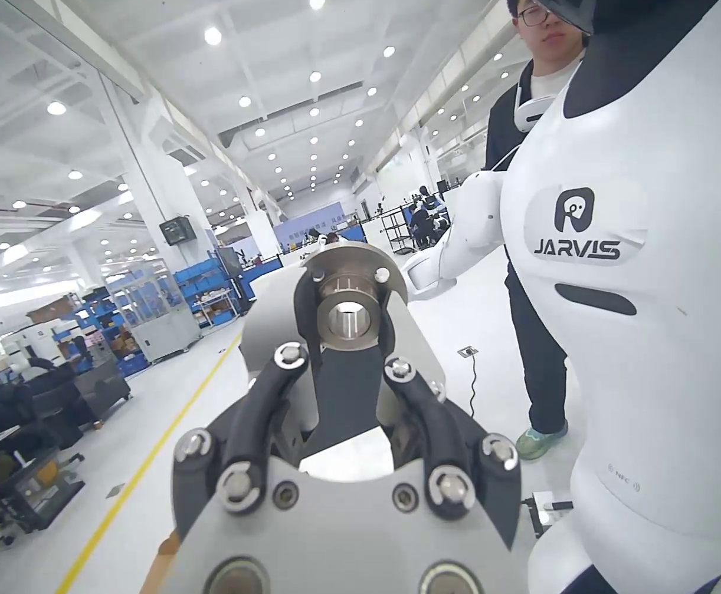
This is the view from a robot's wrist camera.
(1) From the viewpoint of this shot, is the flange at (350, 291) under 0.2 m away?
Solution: yes
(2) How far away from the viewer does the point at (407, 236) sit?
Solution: 694.8 cm
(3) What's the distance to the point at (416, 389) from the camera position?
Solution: 8.4 cm
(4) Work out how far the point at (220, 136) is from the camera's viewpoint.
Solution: 660.8 cm
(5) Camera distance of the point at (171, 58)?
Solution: 416.3 cm
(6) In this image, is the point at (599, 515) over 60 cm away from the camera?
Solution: no
